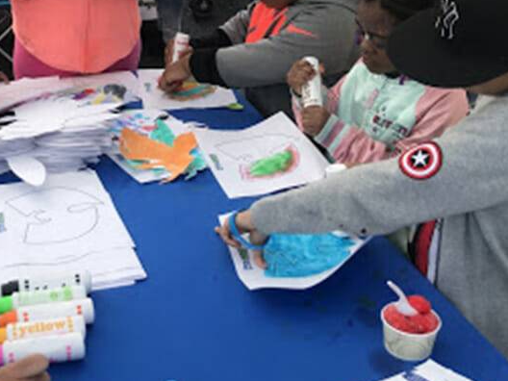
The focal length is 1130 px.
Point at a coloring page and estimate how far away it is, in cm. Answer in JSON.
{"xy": [262, 157], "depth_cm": 227.2}
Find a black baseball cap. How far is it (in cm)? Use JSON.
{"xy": [471, 21], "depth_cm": 164.4}
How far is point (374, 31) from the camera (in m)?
2.252
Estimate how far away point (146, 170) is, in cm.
223.5
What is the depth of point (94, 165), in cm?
226.9
